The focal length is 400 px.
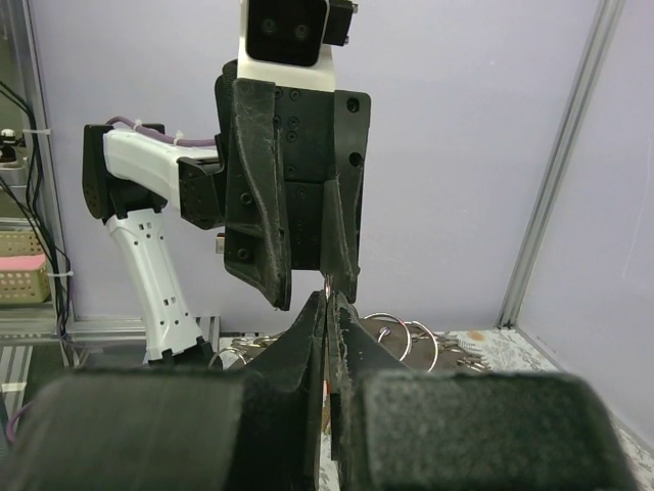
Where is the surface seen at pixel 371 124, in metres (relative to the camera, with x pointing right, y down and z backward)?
(0.079, -0.245, -0.777)

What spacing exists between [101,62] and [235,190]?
60.5cm

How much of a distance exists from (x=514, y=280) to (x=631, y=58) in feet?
1.676

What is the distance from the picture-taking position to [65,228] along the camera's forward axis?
72.7 centimetres

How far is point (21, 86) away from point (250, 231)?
653 millimetres

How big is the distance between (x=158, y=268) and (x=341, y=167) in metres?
0.399

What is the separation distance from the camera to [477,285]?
98.4 cm

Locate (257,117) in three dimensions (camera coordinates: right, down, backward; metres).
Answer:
(-0.036, -0.065, -0.195)

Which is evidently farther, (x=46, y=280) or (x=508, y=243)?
(x=508, y=243)

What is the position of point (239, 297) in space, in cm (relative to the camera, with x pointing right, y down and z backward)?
(-19.5, 10.1, -85.9)

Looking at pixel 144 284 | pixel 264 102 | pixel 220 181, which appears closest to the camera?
pixel 264 102

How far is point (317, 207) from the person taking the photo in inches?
8.89

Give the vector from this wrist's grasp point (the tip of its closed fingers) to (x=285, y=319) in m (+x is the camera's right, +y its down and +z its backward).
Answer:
(-0.101, 0.138, -0.758)

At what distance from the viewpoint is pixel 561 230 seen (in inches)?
34.64

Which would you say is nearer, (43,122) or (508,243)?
(43,122)

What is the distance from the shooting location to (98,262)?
2.511ft

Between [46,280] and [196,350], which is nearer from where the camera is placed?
[196,350]

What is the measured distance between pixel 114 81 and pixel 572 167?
35.70 inches

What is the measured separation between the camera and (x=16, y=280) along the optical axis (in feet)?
2.620

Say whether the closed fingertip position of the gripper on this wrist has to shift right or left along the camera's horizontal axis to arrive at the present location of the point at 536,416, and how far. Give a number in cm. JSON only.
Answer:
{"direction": "right", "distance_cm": 1.7}

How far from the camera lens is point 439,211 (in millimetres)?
882

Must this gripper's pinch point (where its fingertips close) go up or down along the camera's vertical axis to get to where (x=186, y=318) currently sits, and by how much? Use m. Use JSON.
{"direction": "down", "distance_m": 0.073}

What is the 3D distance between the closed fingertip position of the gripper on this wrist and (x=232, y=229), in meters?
0.086

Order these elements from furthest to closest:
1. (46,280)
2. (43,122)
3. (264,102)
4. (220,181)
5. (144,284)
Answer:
(46,280) → (43,122) → (144,284) → (220,181) → (264,102)

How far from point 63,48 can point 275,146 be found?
0.642m

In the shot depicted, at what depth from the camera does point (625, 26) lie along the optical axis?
74.7 centimetres

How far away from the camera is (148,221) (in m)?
0.524
